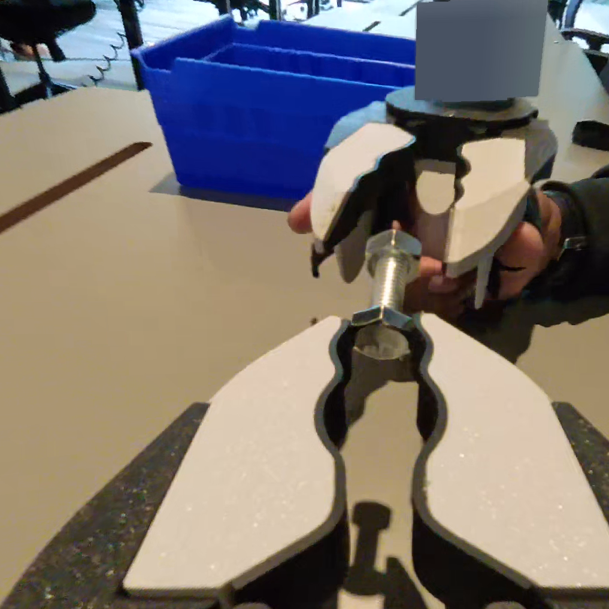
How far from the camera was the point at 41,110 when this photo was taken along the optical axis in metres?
0.625

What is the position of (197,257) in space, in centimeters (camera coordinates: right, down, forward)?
(-7.3, -3.0, 37.1)

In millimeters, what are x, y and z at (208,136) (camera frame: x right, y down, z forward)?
(-72, -132, 432)

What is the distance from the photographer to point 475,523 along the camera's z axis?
6.5 centimetres

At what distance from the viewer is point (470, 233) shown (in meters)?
0.159

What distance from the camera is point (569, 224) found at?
30.6cm

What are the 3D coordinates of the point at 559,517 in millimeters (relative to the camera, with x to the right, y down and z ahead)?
(39, 32, 65)

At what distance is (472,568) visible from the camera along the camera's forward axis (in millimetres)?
60

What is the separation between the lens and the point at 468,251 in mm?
156

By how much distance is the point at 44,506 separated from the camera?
21.0 cm

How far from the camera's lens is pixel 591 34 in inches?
97.41

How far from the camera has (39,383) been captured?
0.270 m
